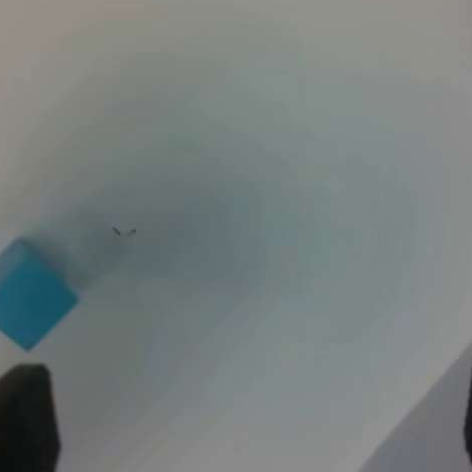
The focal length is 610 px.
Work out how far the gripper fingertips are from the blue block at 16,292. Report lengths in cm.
24.6
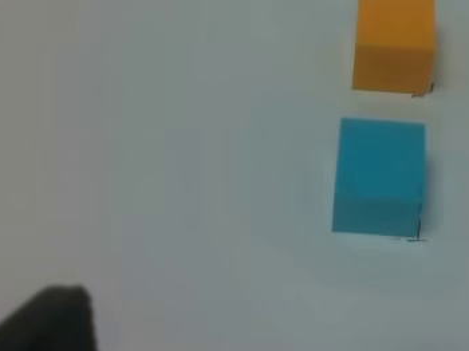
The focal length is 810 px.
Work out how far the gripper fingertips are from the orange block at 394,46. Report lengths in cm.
29.6
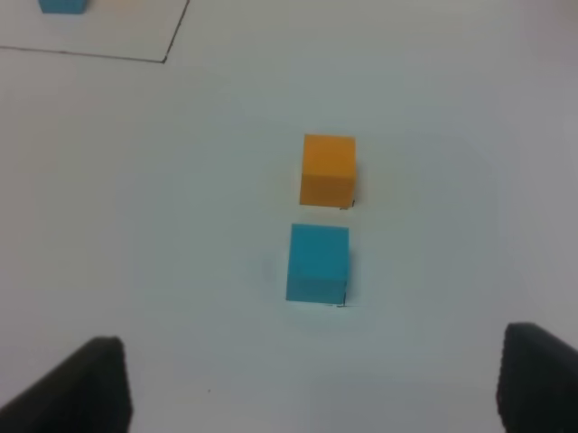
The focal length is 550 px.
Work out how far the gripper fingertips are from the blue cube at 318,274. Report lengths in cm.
24.4
